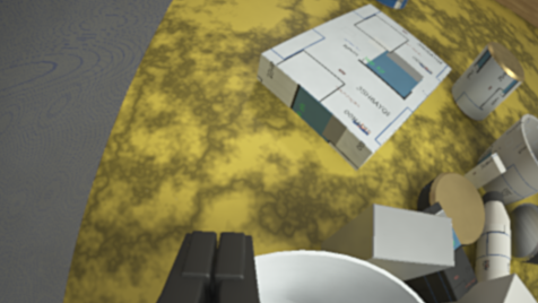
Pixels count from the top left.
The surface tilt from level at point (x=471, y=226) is 0°.
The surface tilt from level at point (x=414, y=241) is 0°.
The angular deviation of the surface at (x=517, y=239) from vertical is 0°.
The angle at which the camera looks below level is 59°.
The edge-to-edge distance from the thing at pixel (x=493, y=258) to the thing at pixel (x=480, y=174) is 1 centimeter.
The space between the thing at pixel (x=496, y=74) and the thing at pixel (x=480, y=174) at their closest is 10 centimeters.
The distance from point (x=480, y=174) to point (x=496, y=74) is 14 centimeters.
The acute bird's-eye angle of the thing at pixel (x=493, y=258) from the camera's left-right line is 73°.
